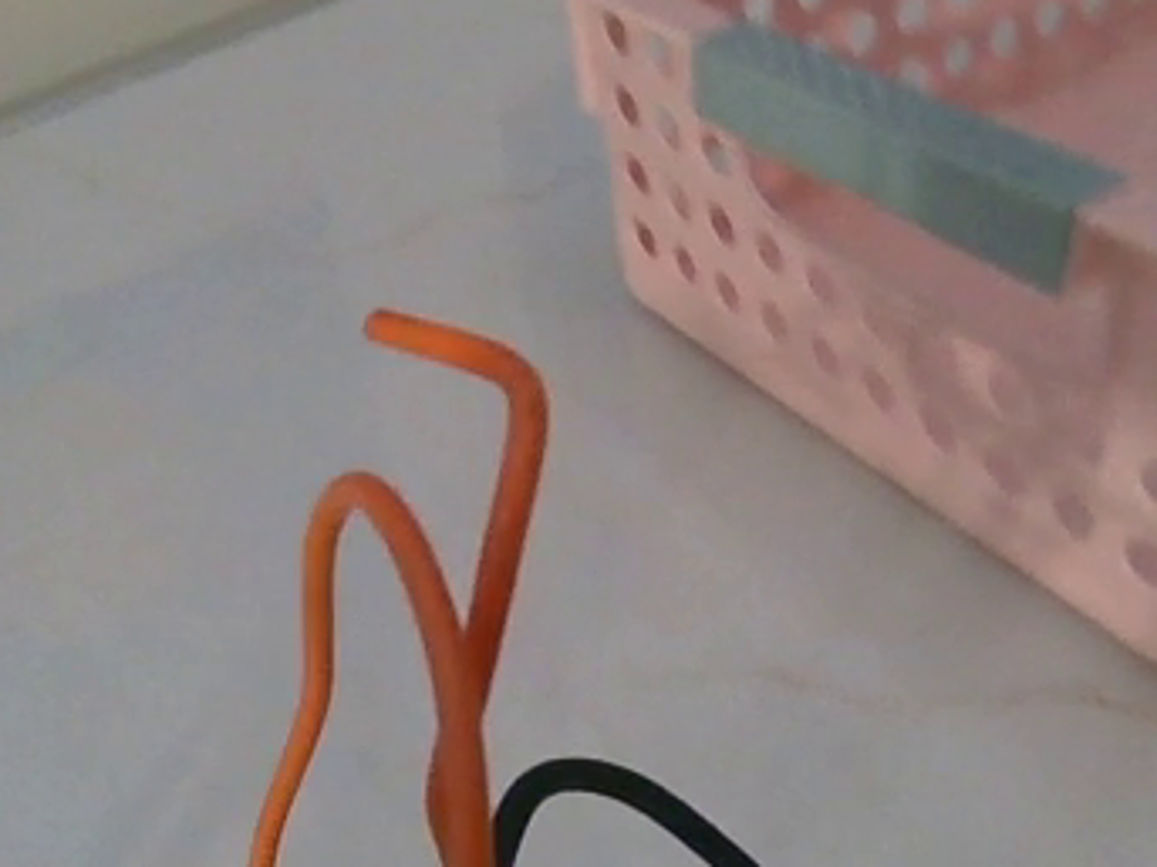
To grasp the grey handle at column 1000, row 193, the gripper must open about 1.5 centimeters.
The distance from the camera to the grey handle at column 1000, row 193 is 17.1 centimeters.
